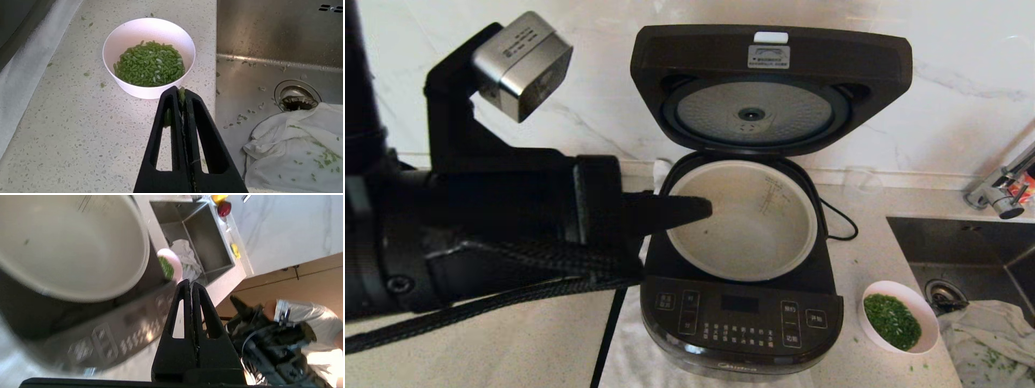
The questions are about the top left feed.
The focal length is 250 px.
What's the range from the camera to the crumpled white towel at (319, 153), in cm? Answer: 52.4 cm
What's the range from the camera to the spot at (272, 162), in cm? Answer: 50.0 cm
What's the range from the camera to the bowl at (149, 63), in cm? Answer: 37.2 cm
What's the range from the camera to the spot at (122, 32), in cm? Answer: 36.8 cm
